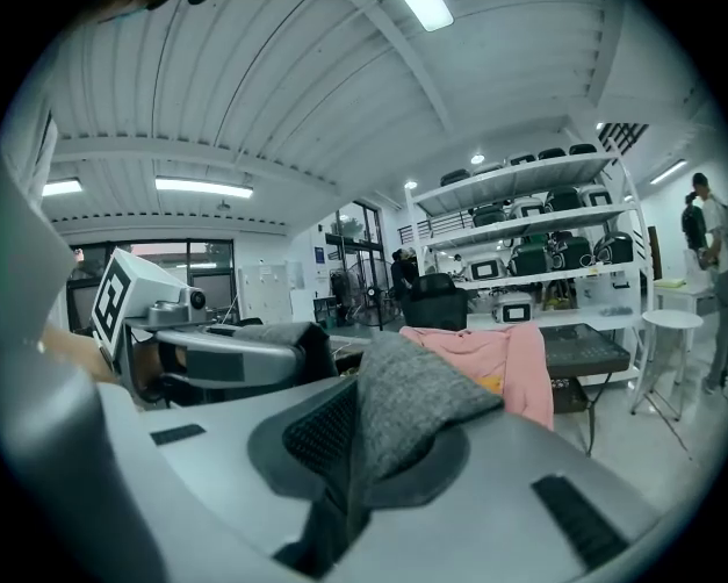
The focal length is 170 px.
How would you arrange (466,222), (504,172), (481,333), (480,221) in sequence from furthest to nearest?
(466,222), (480,221), (504,172), (481,333)

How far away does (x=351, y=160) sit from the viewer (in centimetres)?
217.4

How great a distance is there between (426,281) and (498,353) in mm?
838

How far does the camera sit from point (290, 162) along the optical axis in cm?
196.4

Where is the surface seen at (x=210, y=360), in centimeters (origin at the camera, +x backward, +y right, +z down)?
(-8.4, -9.5, 4.3)

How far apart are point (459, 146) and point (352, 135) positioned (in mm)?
1311

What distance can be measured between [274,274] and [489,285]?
11.713ft

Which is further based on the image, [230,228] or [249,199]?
[230,228]

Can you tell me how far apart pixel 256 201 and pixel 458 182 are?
3.209 metres

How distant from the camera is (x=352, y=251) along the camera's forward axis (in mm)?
6046

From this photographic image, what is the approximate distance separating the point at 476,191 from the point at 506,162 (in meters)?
0.411

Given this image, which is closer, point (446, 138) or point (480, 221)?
point (480, 221)

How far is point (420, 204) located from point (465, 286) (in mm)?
921

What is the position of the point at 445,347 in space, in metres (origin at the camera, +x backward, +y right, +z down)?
(-0.743, 0.372, 0.258)

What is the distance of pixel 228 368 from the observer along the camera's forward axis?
0.087 meters

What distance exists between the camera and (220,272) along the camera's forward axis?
10.514ft

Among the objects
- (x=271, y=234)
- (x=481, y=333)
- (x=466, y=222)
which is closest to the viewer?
(x=481, y=333)

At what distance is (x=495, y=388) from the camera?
1.620 feet

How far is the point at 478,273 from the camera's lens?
141.8 centimetres

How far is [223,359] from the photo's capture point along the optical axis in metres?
0.088

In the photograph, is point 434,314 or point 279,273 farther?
point 279,273

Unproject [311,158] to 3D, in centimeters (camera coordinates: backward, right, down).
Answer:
(-199.2, -70.6, -180.3)

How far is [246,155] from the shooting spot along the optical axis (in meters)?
1.584
